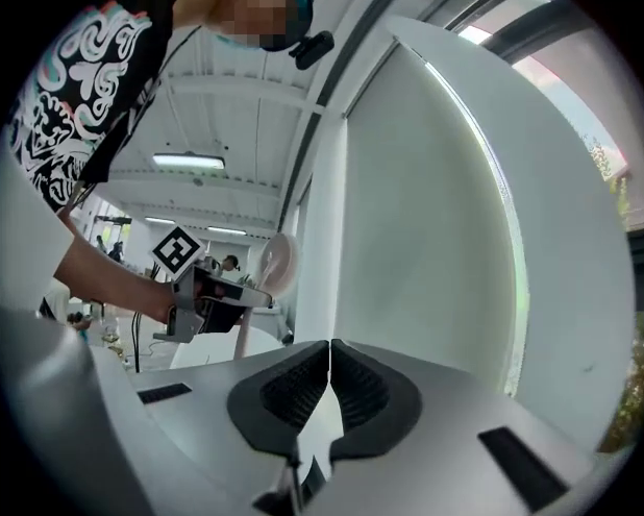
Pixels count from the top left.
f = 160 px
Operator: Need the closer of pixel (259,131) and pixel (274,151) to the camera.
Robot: pixel (259,131)
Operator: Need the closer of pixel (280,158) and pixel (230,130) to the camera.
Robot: pixel (230,130)
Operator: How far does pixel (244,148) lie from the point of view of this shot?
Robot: approx. 2.1 m
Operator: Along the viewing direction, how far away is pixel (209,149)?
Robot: approx. 2.0 m
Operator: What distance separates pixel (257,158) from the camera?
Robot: approx. 2.3 m
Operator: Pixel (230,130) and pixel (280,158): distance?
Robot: approx. 0.9 m
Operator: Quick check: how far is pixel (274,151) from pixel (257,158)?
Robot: approx. 0.4 m
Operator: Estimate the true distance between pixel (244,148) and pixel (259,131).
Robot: approx. 0.4 m
